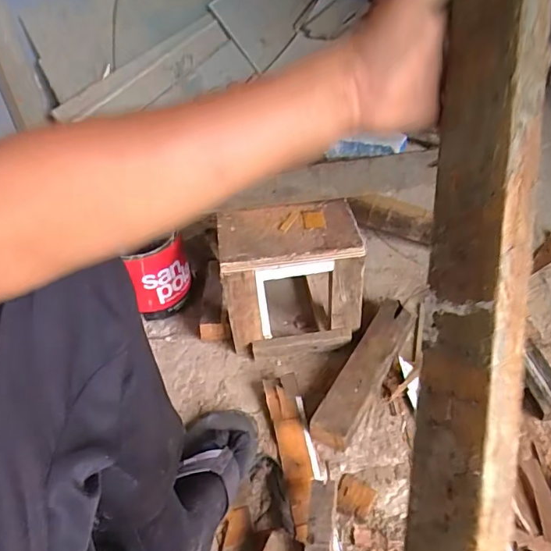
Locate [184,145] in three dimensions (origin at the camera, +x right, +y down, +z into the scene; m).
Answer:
(-0.054, -0.078, 0.305)

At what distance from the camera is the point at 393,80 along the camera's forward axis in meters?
0.353

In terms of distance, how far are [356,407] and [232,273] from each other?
0.905 feet

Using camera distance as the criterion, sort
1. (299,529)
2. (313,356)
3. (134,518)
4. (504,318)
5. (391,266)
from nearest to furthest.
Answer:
(504,318)
(134,518)
(299,529)
(313,356)
(391,266)

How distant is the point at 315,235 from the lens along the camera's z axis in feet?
2.611

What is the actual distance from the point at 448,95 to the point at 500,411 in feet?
0.742

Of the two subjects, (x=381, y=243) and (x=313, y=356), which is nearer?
(x=313, y=356)

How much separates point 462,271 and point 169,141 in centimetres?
20.5

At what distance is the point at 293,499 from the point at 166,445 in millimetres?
286

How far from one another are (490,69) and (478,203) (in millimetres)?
97

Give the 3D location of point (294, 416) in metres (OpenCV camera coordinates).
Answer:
(0.030, 0.221, 0.790)

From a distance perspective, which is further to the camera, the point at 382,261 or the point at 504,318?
the point at 382,261

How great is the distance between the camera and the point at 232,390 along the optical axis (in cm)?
83.6

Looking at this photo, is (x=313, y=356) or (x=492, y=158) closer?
(x=492, y=158)

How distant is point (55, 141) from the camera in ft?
0.910

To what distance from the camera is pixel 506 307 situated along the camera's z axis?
0.315 m

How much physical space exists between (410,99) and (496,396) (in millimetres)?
219

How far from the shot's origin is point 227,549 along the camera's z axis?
695mm

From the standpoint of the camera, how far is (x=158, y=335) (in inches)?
37.03

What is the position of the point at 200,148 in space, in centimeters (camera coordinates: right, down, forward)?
(-4.6, -7.8, 31.2)

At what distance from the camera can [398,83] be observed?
0.357 m

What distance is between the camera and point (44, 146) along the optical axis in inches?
10.82

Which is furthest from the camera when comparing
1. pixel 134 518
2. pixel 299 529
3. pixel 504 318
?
pixel 299 529
